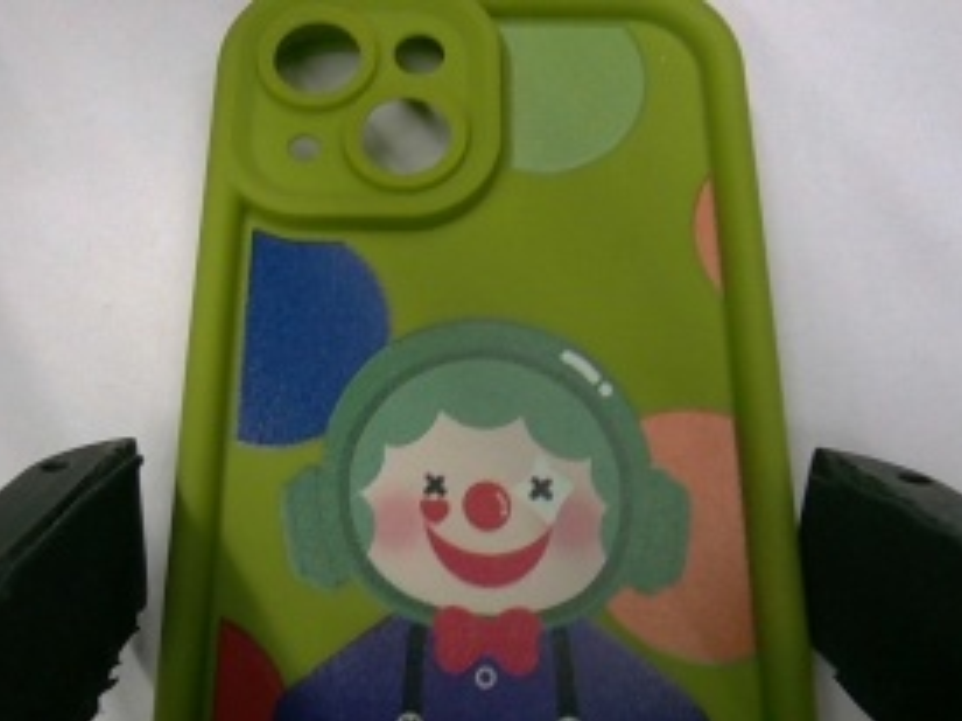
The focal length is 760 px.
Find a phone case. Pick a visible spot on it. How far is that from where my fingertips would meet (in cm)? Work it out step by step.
Where the fingertips would meet: at (451, 478), depth ~ 11.2 cm
Phone case: at (487, 638), depth ~ 8.1 cm
Forward = object depth - fingertip depth = 8.1 - 11.2 = -3.1 cm
Right of the fingertips ~ 0.1 cm
Down from the fingertips ~ 1.5 cm
Distance = sqrt(forward**2 + right**2 + down**2) = sqrt((-3.1)**2 + 0.1**2 + 1.5**2) = 3.4 cm
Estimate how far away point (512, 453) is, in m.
0.093
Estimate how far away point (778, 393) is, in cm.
9.3
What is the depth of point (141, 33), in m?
0.125
